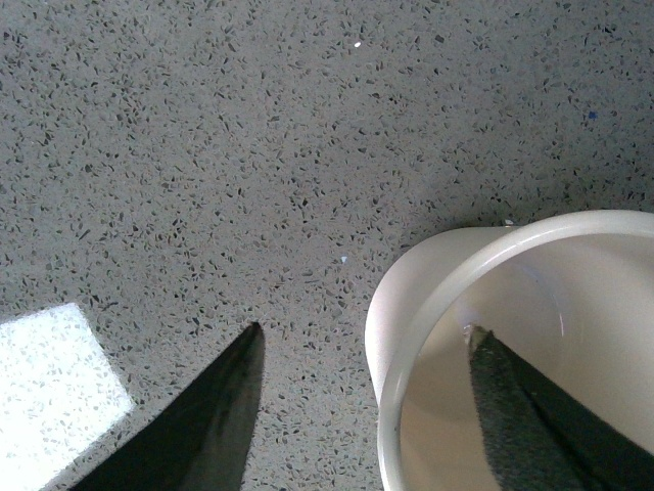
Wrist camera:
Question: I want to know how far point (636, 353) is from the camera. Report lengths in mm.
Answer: Roughly 124 millimeters from the viewpoint.

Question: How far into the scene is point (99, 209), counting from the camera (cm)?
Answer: I'd estimate 16.4 centimeters.

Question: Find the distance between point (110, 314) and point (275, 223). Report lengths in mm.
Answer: It comes to 77 millimeters.

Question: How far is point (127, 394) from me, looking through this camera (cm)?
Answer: The depth is 16.6 centimeters.

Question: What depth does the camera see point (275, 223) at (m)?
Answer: Its depth is about 0.164 meters.

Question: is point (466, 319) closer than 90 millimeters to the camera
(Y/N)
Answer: N

